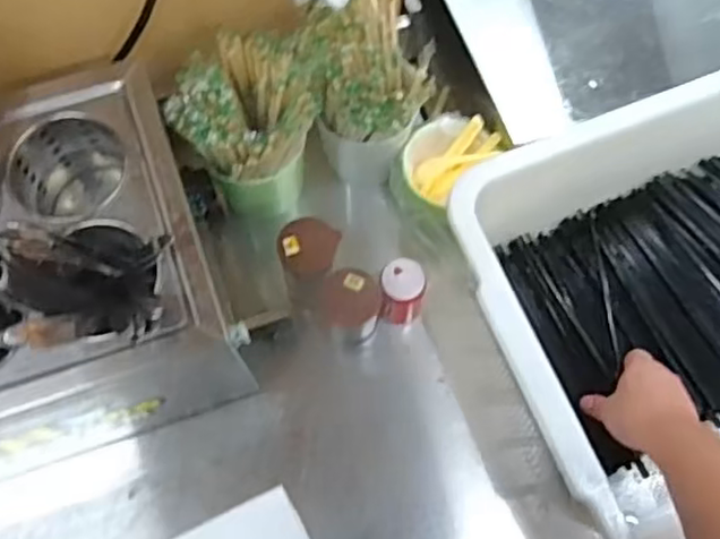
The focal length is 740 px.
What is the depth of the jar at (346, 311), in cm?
77.0
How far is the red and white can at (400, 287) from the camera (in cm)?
78.1
